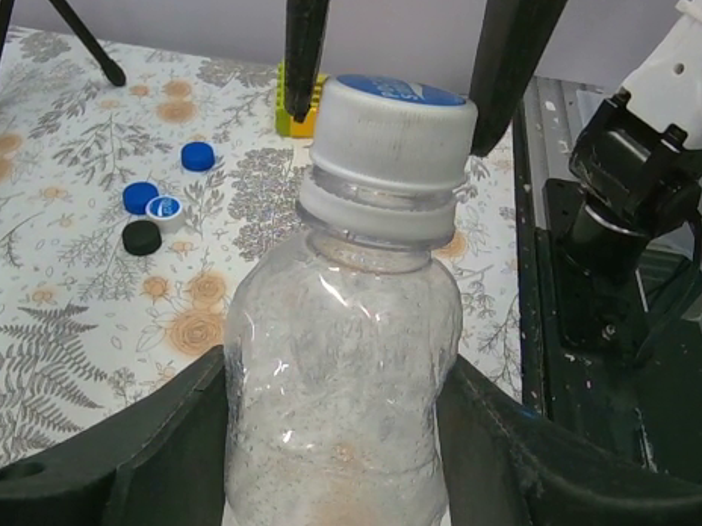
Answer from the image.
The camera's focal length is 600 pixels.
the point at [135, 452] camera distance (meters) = 0.08
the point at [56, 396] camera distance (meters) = 0.38
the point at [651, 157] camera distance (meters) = 0.39
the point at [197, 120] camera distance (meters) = 0.60
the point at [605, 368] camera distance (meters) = 0.44
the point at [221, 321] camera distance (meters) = 0.43
